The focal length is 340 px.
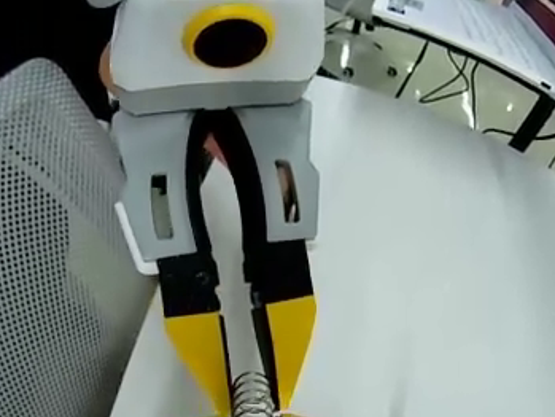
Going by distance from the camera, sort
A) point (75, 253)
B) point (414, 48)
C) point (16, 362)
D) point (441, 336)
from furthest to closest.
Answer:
point (414, 48) → point (441, 336) → point (75, 253) → point (16, 362)

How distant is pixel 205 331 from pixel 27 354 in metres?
0.14

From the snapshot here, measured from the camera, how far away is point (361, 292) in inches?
9.95

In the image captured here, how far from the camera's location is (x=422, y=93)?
2028mm

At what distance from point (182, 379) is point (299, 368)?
11.9 centimetres

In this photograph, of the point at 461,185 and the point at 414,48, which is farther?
the point at 414,48

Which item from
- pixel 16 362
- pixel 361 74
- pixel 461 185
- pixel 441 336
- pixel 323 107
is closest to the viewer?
pixel 16 362

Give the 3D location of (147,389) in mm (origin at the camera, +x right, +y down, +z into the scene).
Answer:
(-86, 118, 189)

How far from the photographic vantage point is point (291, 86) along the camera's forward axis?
115mm

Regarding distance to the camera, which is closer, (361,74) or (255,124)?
(255,124)

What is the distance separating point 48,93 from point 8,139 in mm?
35

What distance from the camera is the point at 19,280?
0.496 feet

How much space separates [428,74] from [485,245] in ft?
7.79

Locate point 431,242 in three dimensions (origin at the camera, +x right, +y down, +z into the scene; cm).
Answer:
(14.5, 2.6, 29.2)

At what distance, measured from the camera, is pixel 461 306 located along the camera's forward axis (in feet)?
0.84

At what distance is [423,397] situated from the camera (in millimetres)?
206

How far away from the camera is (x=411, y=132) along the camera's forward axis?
391mm

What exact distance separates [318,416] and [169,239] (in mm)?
161

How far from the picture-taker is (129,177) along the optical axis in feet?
0.38

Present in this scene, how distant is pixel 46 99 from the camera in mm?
154

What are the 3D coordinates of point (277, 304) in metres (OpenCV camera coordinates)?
(0.000, 0.035, 0.121)

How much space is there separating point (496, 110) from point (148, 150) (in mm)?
2798

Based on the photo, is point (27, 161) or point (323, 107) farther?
point (323, 107)
